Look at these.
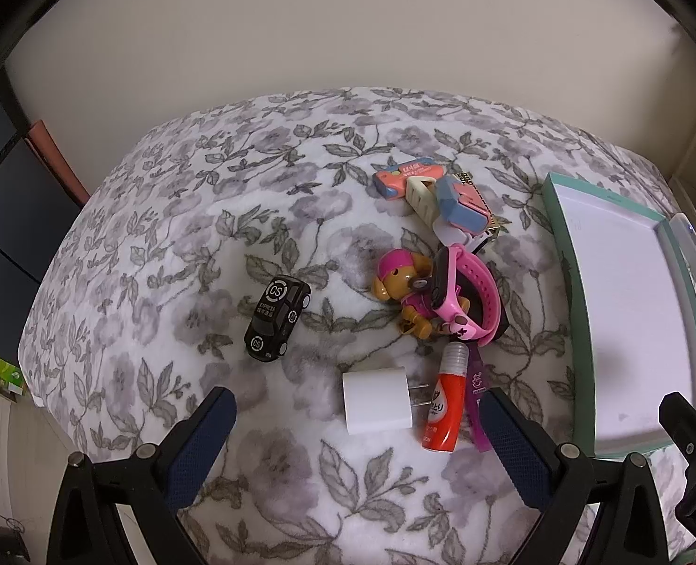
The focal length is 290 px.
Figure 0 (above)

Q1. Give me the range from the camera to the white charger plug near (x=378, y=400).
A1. Roughly 16.8 cm from the viewpoint.

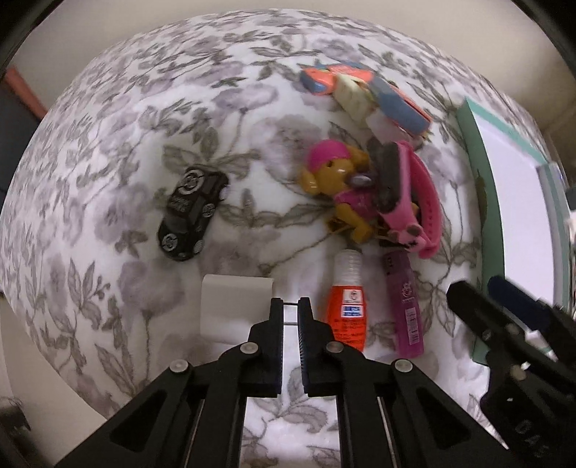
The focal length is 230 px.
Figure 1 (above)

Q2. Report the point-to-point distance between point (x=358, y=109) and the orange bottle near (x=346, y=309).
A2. Somewhere around 16.2 cm.

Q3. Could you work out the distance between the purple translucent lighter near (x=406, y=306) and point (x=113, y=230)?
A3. They're about 24.4 cm apart.

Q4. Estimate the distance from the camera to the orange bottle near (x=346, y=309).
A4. Approximately 12.8 cm.

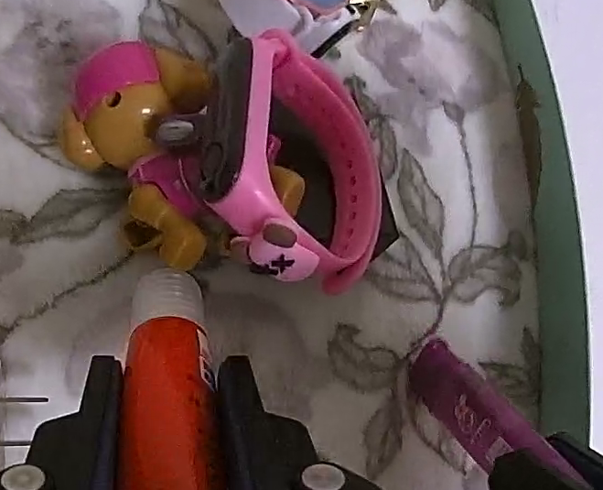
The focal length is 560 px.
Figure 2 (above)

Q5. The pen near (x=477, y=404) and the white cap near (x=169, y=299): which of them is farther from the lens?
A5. The pen.

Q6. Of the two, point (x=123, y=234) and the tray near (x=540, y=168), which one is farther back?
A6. The tray near (x=540, y=168) is more distant.

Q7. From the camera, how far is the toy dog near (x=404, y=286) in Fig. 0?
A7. Approximately 20.2 cm.

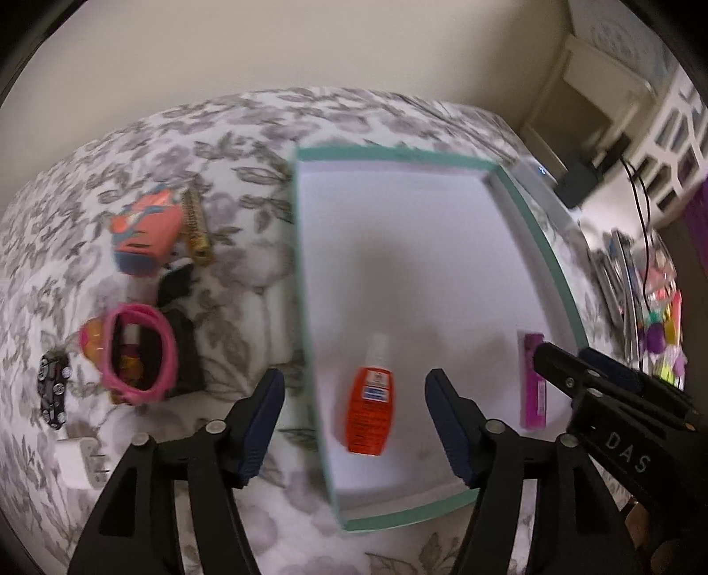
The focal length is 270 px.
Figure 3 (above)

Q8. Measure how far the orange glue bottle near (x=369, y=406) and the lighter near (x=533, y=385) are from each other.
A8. Somewhere around 13.5 cm.

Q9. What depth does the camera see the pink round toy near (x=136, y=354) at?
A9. 12.9 cm or so.

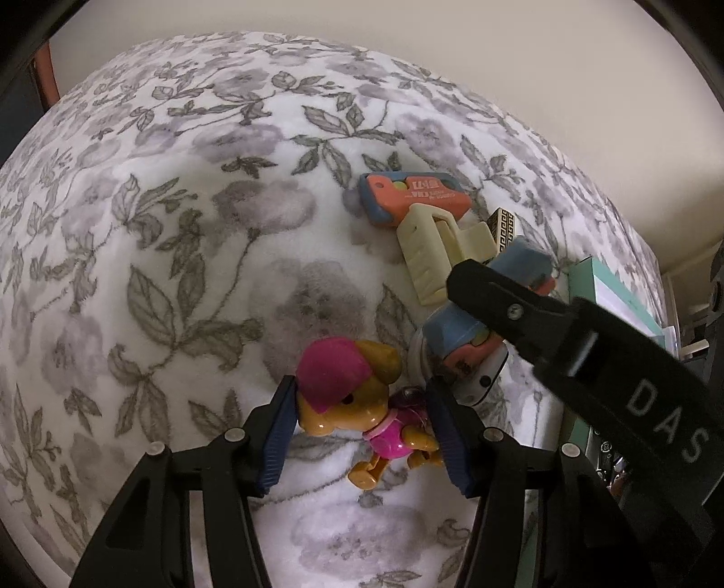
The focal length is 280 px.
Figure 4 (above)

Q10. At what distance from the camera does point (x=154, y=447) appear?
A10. 6.1 cm from the camera.

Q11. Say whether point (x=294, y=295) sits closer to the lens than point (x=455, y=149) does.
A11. Yes.

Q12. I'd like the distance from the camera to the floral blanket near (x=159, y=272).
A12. Somewhere near 12.9 cm.

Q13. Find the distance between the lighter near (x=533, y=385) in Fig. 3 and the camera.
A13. Roughly 17.2 cm.

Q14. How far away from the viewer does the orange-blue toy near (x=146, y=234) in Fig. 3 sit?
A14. 13.8 cm from the camera.

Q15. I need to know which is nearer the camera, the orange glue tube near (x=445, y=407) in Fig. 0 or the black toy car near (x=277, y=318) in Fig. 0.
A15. Looks like the orange glue tube.

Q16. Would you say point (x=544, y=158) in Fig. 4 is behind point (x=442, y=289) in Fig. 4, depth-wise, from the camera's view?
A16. Yes.

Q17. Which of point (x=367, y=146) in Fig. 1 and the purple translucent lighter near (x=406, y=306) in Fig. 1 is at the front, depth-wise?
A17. Closer: the purple translucent lighter near (x=406, y=306) in Fig. 1

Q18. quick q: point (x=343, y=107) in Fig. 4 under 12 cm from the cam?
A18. No.

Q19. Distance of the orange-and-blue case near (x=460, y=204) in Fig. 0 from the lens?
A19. Its depth is about 19.2 cm.

